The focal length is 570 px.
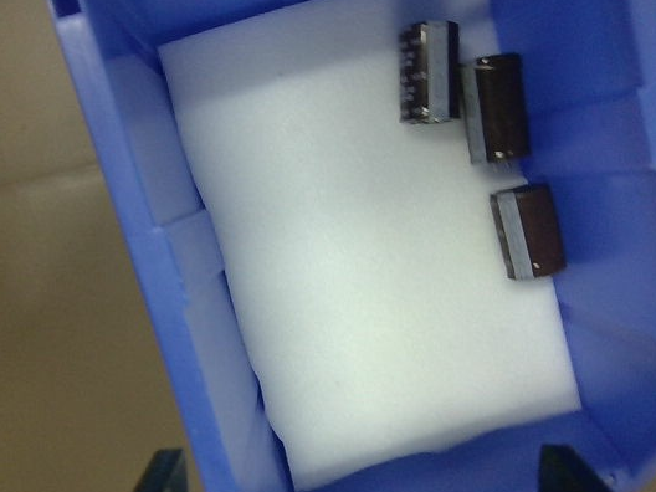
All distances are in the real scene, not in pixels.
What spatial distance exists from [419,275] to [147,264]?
16.6 cm

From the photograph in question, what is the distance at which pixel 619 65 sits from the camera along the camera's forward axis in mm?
230

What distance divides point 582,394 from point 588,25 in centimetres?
20.6

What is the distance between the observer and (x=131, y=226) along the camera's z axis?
20.9cm

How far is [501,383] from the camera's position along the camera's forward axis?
1.105 feet

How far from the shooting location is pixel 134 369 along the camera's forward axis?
0.344 metres

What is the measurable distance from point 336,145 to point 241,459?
0.167m

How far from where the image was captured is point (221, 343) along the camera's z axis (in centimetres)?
26.7

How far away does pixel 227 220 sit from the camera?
1.026ft

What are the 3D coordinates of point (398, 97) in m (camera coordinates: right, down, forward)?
(0.038, -0.081, 0.316)

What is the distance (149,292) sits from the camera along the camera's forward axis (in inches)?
8.40

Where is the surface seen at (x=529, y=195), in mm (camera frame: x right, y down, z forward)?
(105, -26, 302)

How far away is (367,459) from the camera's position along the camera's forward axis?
1.095 ft

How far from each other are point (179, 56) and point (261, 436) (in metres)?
0.202

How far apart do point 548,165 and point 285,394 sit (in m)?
0.189

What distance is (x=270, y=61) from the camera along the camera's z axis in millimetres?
306

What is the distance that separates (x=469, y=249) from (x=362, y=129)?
9.1cm

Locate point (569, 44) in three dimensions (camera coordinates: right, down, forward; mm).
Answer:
(107, -90, 257)
